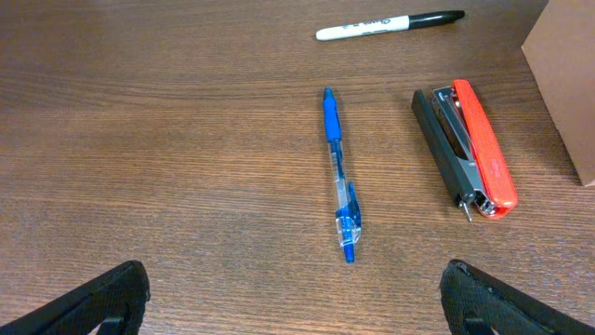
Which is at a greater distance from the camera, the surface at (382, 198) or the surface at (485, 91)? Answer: The surface at (485, 91).
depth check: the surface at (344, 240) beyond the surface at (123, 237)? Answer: Nope.
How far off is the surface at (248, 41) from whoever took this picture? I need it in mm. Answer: 315 millimeters.
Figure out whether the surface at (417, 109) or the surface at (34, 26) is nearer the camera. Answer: The surface at (417, 109).
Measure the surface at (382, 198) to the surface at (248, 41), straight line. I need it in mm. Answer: 217 millimeters.
